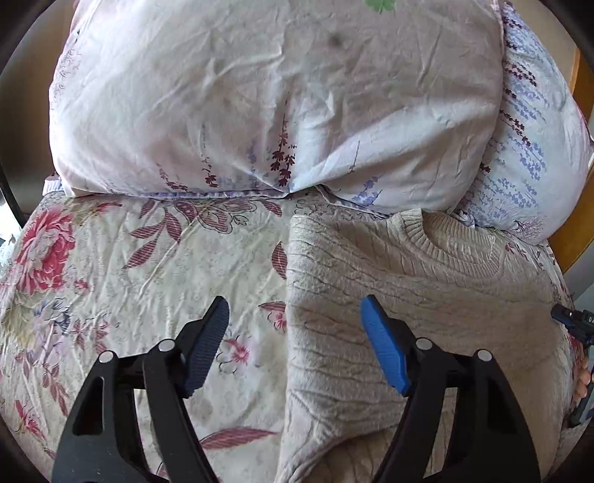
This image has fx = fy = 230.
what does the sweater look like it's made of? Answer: knitted yarn, maybe wool or cotton
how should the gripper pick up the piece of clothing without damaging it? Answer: pinch a thick fold gently, don't tug the knit
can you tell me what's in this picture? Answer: a cream knit sweater lies partly folded on a floral bedspread in front of some printed pillows, with black gripper jaws in the foreground.
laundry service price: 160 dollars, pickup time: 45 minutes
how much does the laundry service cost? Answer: the laundry service costs 160 dollars.
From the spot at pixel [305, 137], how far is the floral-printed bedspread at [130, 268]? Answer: 0.173 m
